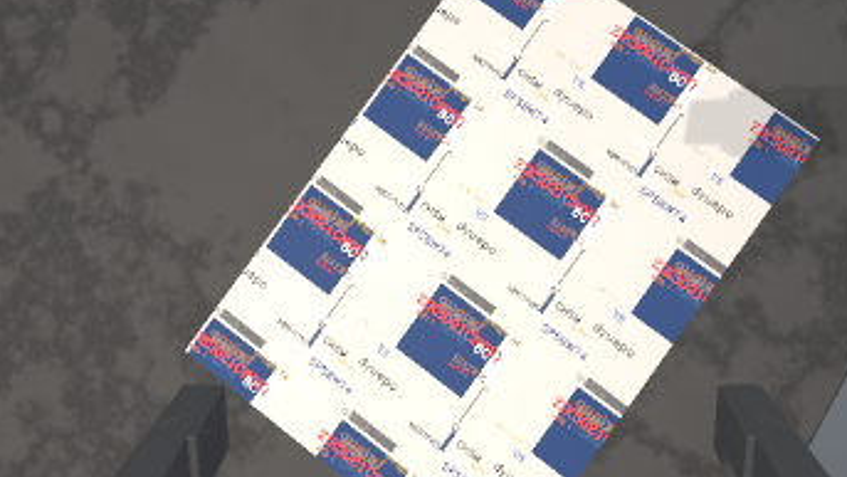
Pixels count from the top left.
In the pointing direction, the distance still to close between the jaws and the sheet of paper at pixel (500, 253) is 26 cm.
In the gripper's forward direction, the gap from the tips to the spot at pixel (796, 139) measures 27 cm.
In the pointing direction, the distance still to close between the jaws and the spot at pixel (776, 236) is 25 cm.
